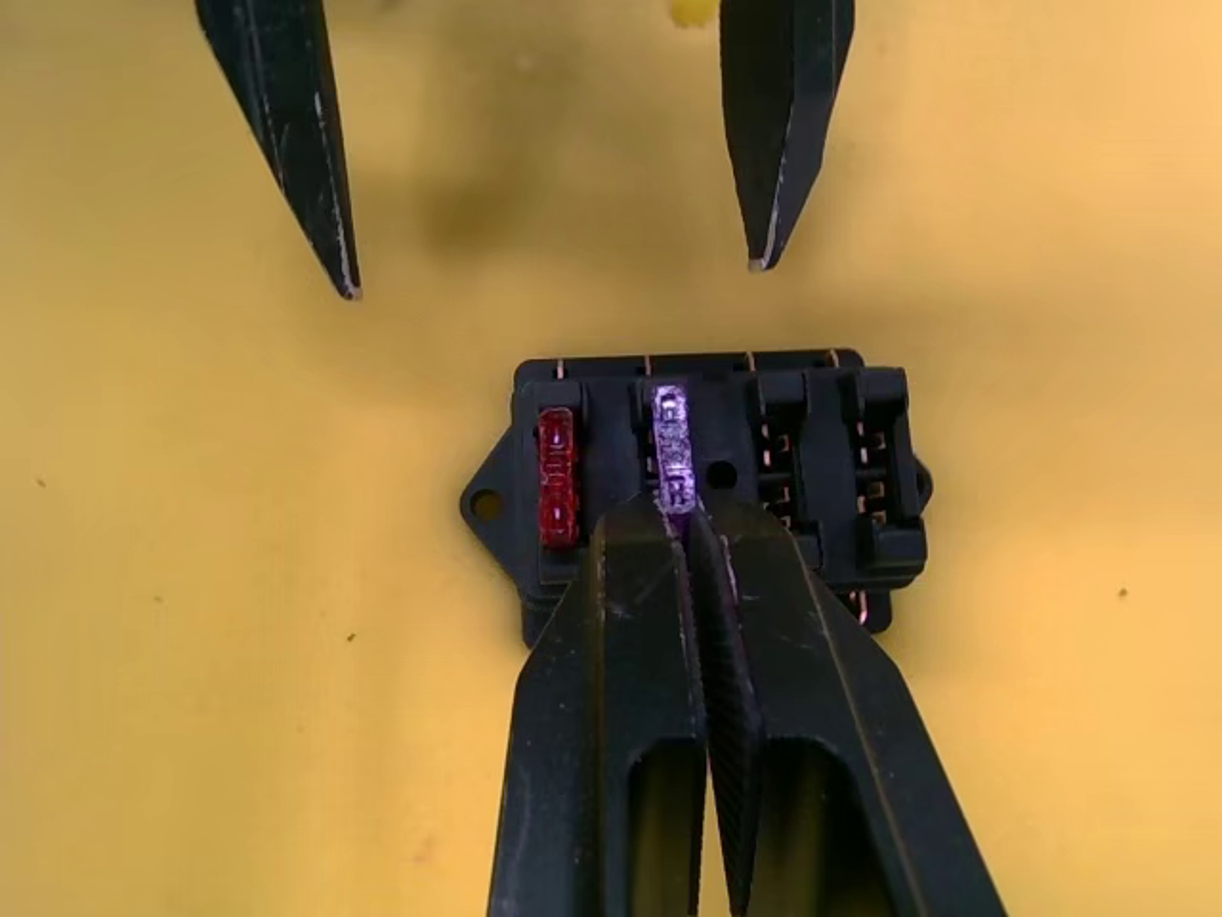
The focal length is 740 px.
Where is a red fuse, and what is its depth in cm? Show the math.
Location: (558, 440)
Edges: (559, 409), (559, 549)
Size in the image = 549 − 409 = 140 px
Real size ≈ 2.2 cm
Depth = focal length × real size / size in the image = 740 × 2.2 / 140 = 11.6 cm
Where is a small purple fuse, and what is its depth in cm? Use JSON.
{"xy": [673, 440], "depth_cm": 11.4}
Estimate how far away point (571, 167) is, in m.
0.159
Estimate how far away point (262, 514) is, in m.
0.131
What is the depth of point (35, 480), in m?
0.128
